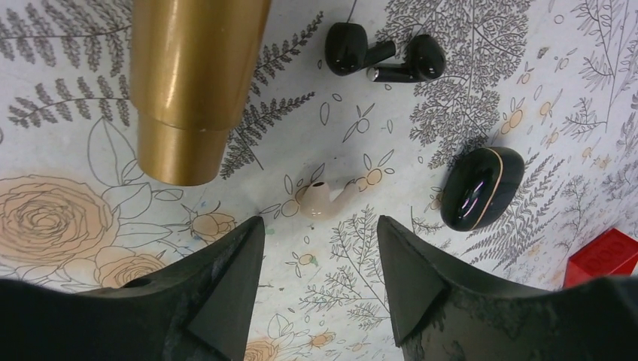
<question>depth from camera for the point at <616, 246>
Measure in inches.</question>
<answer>13.9 in, roughly.</answer>
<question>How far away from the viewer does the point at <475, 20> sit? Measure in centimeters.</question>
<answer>The camera is 14.0 cm from the point at <475, 20>.</answer>
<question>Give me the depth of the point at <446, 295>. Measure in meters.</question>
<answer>The depth is 0.067 m.</answer>
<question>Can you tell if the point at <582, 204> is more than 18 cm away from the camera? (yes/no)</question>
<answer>yes</answer>
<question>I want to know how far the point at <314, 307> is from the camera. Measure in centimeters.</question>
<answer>20.8 cm from the camera.</answer>
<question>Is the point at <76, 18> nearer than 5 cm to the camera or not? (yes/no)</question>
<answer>no</answer>
